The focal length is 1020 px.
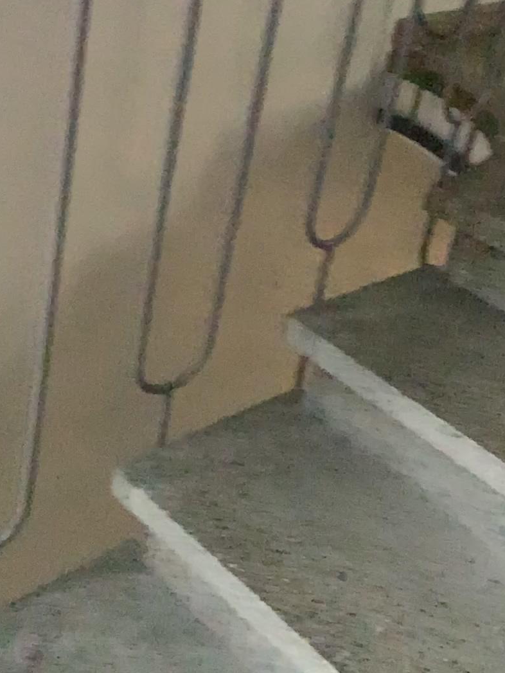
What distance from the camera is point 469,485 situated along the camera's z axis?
1.45m

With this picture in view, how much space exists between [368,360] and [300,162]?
850mm

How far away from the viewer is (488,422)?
4.64ft

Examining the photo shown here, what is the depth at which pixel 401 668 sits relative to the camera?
1235 mm

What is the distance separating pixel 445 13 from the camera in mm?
2339

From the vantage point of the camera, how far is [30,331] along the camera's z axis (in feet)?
5.82

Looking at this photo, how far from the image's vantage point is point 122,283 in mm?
1970

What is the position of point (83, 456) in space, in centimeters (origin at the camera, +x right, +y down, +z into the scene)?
(-34, 24, 211)

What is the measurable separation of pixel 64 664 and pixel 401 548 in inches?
18.4

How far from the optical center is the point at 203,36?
1.84 metres

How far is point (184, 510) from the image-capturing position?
1423mm

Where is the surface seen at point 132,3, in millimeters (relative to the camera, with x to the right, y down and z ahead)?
(-197, -542, 1648)

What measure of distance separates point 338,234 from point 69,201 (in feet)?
2.90

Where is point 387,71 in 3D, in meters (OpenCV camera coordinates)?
(0.29, -0.58, 2.19)

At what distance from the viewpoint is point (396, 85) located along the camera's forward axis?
2144mm
